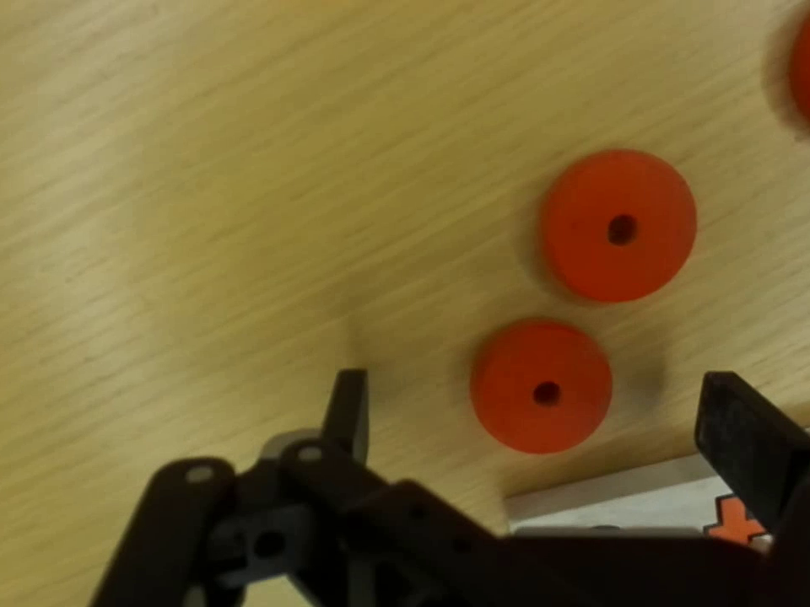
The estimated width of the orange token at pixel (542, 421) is 36 millimeters.
